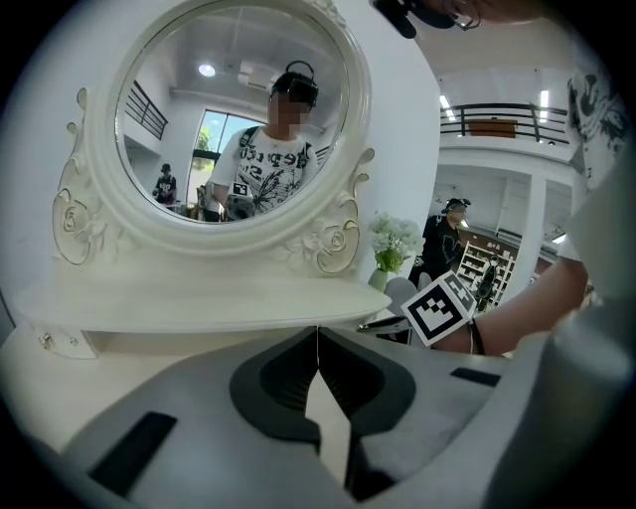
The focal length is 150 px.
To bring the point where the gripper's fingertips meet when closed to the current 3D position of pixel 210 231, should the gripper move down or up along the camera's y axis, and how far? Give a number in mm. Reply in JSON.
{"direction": "up", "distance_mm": 89}

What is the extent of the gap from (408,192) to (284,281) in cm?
55.4

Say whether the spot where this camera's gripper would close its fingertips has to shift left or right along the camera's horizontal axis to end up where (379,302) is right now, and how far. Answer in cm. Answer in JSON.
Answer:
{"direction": "right", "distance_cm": 12.0}

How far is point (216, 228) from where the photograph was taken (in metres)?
0.209

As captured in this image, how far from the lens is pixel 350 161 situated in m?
0.277

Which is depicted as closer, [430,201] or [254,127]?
[254,127]

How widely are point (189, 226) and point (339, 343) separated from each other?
25.6cm

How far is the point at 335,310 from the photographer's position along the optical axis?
0.242 meters

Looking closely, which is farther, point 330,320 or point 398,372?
point 330,320

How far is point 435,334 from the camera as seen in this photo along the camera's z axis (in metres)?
0.146

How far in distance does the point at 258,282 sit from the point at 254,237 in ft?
0.294

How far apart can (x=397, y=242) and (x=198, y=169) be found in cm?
41.3

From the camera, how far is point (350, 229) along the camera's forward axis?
1.135 ft

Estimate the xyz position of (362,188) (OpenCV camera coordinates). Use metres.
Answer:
(0.104, -0.157, 0.334)

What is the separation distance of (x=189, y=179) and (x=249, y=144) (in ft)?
0.391

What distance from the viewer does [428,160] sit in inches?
21.56

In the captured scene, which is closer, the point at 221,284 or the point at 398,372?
the point at 398,372

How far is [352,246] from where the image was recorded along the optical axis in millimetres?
364

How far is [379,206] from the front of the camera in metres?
0.423

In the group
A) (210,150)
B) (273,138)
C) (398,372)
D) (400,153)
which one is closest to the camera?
(398,372)

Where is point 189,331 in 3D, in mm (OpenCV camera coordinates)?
(-153, 92, 133)

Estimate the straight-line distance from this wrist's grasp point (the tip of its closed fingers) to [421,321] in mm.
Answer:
138

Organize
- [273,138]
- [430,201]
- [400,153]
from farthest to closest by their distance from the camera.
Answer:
[430,201]
[400,153]
[273,138]

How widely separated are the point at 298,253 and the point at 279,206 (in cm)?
10.0

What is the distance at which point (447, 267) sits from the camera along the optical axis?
1.298 metres

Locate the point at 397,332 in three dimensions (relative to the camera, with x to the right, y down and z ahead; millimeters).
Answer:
(124, 124, 205)

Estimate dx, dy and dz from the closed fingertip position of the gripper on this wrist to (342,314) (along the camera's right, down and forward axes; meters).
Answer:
(0.031, 0.046, 0.125)
